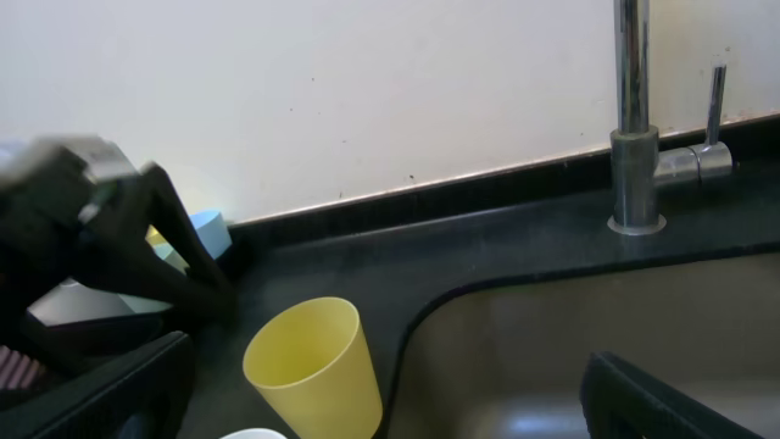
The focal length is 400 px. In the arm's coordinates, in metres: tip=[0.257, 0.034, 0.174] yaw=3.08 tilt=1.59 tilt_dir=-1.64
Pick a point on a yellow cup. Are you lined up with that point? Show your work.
Yellow cup: pixel (311, 359)
Spot straight below the gripper: below the picture
Gap right in the picture ~ -0.099 m
Gap up in the picture ~ 0.138 m
Picture right, in the arm's axes = (cos(yaw), sin(yaw)) = (cos(3.08), sin(3.08)) = (-0.998, 0.062)
Picture up, in the arm's axes = (-sin(yaw), cos(yaw)) = (-0.062, -0.998)
Move = gap right * picture right + gap up * picture up = -0.099 * (-0.998, 0.062) + 0.138 * (-0.062, -0.998) = (0.090, -0.144) m
New position = tip + move = (0.257, 0.034) + (0.090, -0.144) = (0.347, -0.110) m
Distance to move = sqrt(0.090**2 + (-0.144)**2) = 0.170 m
Lined up (within 0.02 m)? 0.170 >= 0.02, so no
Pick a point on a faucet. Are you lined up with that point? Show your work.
Faucet: pixel (633, 122)
Spot straight below the gripper: below the picture
Gap right in the picture ~ 0.196 m
Gap up in the picture ~ 0.282 m
Picture right, in the arm's axes = (cos(yaw), sin(yaw)) = (cos(3.08), sin(3.08)) = (-0.998, 0.062)
Picture up, in the arm's axes = (-sin(yaw), cos(yaw)) = (-0.062, -0.998)
Move = gap right * picture right + gap up * picture up = 0.196 * (-0.998, 0.062) + 0.282 * (-0.062, -0.998) = (-0.213, -0.269) m
New position = tip + move = (0.257, 0.034) + (-0.213, -0.269) = (0.044, -0.235) m
Distance to move = sqrt((-0.213)**2 + (-0.269)**2) = 0.343 m
Lined up (within 0.02 m)? 0.343 >= 0.02, so no
